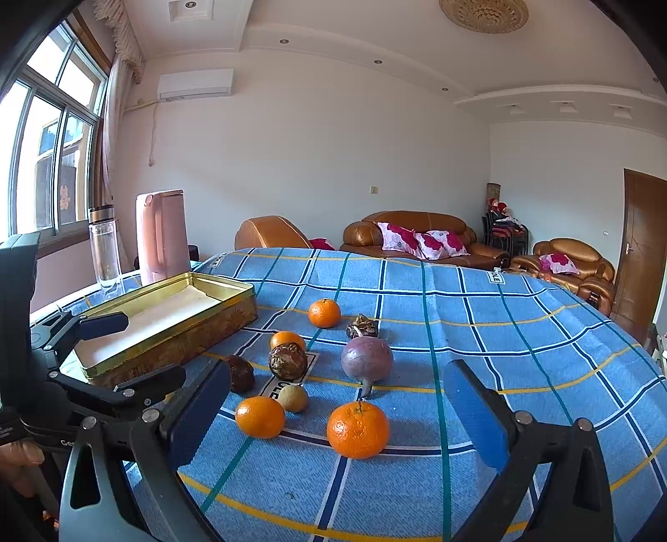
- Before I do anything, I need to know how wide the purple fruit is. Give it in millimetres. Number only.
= 49
